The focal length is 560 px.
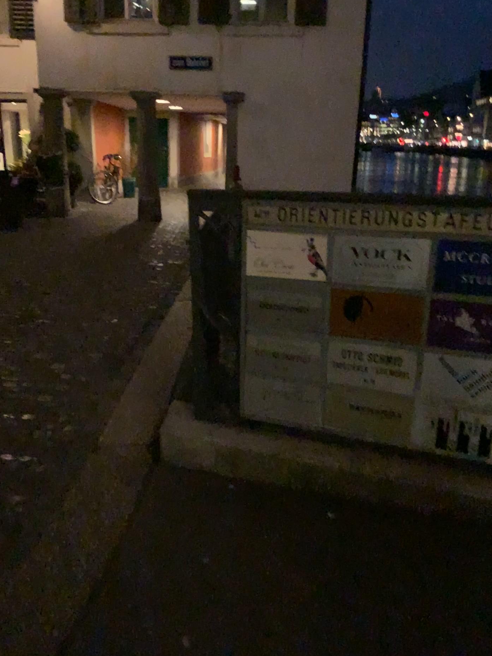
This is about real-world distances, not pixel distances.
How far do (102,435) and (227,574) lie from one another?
1.18m

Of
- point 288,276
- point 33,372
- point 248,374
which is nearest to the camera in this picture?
point 288,276

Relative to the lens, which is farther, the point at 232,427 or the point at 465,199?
the point at 232,427

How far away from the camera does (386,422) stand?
2.17m

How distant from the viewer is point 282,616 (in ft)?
5.51

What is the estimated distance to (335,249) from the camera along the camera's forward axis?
2055mm

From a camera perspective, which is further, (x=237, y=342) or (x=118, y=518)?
(x=237, y=342)

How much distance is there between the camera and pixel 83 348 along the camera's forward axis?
4158mm

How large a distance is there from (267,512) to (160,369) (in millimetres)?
1685

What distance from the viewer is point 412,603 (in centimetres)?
172

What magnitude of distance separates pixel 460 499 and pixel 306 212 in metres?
1.19

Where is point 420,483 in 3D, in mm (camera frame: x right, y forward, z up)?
(652, 2114, -580)

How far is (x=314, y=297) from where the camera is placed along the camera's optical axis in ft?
7.03

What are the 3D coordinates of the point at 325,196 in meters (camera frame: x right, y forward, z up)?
(0.29, 2.03, 0.47)

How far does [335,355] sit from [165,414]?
949 mm

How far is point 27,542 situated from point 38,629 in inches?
20.0

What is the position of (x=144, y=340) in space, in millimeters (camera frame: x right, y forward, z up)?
(-791, 4398, -95)

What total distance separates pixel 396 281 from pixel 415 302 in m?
0.10

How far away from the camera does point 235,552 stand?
195 cm

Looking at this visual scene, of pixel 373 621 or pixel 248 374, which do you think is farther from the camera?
pixel 248 374

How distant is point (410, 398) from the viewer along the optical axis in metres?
2.10

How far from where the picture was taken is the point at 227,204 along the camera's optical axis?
2.21 meters

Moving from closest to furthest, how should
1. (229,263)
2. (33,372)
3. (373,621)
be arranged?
1. (373,621)
2. (229,263)
3. (33,372)
